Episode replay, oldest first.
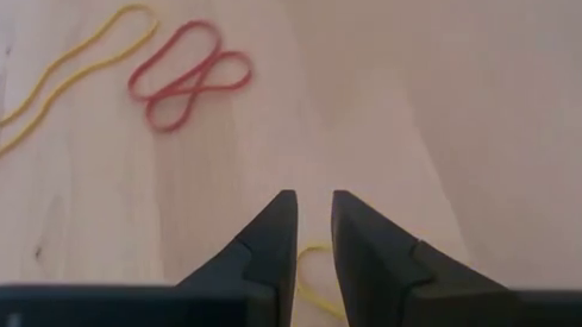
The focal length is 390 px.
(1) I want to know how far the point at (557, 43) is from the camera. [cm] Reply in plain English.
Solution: It's about 21.7 centimetres away.
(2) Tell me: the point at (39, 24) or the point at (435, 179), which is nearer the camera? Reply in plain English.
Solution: That's the point at (435, 179).
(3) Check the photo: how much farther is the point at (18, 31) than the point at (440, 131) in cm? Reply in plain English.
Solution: My estimate is 5.0 centimetres.
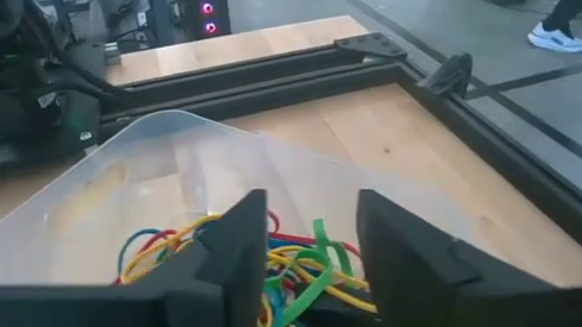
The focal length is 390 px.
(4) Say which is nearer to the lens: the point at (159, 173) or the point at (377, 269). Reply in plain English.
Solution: the point at (377, 269)
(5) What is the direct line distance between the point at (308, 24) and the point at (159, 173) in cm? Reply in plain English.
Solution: About 32.1 centimetres.
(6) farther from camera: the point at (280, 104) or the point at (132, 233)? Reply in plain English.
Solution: The point at (280, 104), by depth.
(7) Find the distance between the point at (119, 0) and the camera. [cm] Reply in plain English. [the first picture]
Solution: 25.6 centimetres, roughly.
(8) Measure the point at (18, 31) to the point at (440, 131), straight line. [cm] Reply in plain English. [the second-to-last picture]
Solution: Just about 27.9 centimetres.
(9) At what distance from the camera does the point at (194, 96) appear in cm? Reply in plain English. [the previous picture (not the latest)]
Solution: The camera is 22.1 centimetres from the point at (194, 96).
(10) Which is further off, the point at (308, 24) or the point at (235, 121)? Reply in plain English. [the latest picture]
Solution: The point at (308, 24) is deeper.
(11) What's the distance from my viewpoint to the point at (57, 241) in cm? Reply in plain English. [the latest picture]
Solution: 26.4 centimetres, roughly.
